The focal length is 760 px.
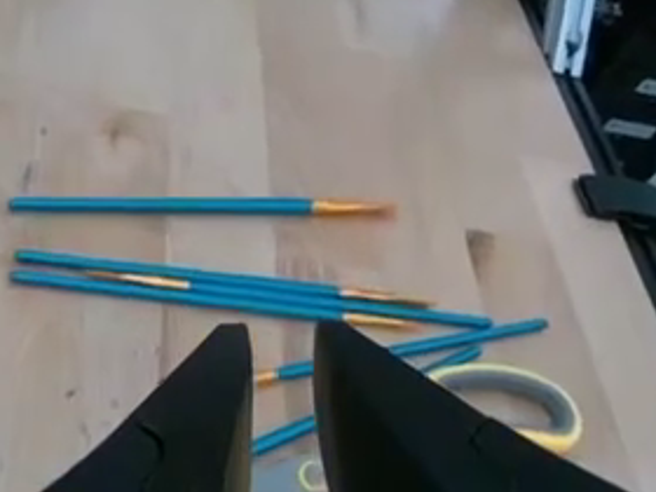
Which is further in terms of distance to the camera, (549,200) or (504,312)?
(549,200)

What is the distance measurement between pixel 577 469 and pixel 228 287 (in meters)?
0.241

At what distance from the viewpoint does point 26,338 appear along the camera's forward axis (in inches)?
10.24

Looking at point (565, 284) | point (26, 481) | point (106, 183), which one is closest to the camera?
point (26, 481)

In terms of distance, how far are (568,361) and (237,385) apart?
0.283 m

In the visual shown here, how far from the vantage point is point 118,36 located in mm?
373

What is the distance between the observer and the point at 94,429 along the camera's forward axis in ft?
0.820

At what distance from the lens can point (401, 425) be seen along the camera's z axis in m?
0.076

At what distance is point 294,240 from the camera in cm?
33.1

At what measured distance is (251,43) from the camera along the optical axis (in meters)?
0.404

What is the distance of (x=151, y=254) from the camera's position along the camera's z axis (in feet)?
0.987

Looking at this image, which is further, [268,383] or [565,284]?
[565,284]

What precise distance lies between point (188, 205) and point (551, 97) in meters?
0.247

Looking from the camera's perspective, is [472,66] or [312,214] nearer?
[312,214]

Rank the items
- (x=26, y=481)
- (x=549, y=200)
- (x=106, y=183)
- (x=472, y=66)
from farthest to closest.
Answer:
(x=472, y=66)
(x=549, y=200)
(x=106, y=183)
(x=26, y=481)

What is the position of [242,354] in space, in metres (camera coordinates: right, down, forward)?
(-0.011, 0.013, 0.093)

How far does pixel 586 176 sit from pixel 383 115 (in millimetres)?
110

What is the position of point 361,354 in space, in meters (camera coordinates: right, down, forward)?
(0.004, 0.013, 0.095)

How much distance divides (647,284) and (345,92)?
173 millimetres

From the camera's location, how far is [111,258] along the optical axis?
29.2 centimetres

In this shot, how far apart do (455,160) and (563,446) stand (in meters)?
0.153

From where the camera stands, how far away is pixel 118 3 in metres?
0.389

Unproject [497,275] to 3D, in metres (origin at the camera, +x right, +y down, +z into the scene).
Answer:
(0.075, 0.013, 0.360)
